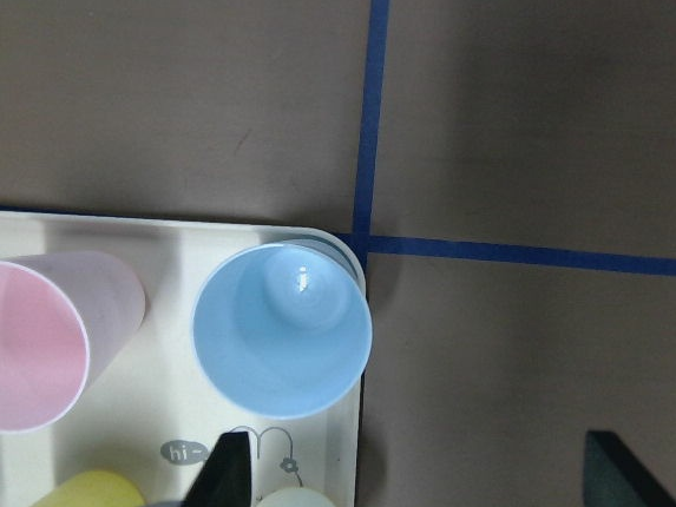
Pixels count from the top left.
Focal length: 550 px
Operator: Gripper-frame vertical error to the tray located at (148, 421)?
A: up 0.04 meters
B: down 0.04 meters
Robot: B: down 0.04 meters
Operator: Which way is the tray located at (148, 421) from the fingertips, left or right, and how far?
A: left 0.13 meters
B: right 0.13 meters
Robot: A: left 0.13 meters
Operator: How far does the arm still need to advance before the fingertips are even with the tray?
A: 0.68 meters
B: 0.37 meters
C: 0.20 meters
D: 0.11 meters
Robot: D: 0.11 meters
